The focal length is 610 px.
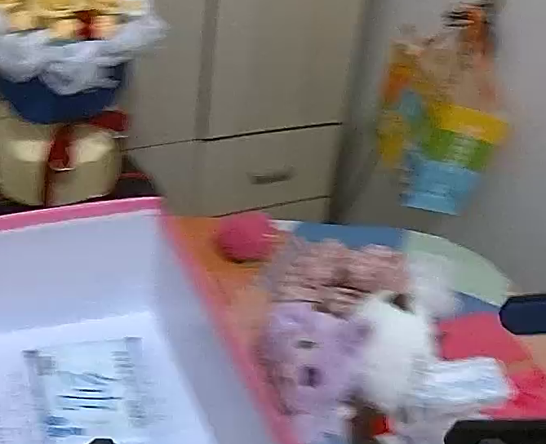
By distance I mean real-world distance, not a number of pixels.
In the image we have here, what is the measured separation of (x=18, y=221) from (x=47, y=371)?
10.8 centimetres

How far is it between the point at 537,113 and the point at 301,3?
51.3 centimetres

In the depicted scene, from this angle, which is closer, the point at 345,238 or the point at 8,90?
the point at 345,238

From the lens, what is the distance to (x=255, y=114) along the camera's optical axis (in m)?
1.23

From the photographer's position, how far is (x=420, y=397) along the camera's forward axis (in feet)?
1.41

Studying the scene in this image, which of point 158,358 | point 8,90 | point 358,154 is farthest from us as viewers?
point 358,154

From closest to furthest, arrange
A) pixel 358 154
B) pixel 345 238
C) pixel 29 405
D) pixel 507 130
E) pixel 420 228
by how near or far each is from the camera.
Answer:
pixel 29 405, pixel 345 238, pixel 507 130, pixel 420 228, pixel 358 154

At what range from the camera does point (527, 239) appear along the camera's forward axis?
922 millimetres

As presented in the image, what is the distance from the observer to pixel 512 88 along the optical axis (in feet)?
3.01

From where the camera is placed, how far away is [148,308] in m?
0.49

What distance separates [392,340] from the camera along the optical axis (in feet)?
1.33

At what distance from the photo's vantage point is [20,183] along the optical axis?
84.7cm

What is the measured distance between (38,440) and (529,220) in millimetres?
798

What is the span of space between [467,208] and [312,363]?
28.43 inches

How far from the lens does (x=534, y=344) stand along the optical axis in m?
0.54

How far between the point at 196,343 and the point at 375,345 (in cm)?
12.2

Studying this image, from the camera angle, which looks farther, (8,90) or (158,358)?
(8,90)

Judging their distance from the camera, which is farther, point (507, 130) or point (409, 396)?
point (507, 130)

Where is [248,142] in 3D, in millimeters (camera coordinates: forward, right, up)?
(1257, -51, 166)

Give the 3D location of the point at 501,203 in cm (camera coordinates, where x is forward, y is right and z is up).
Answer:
(96.6, 37.9, 3.8)

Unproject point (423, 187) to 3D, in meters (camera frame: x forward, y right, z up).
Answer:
(0.962, 0.240, 0.059)

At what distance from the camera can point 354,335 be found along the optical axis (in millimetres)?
394

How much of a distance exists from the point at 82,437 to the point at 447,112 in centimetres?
72.4
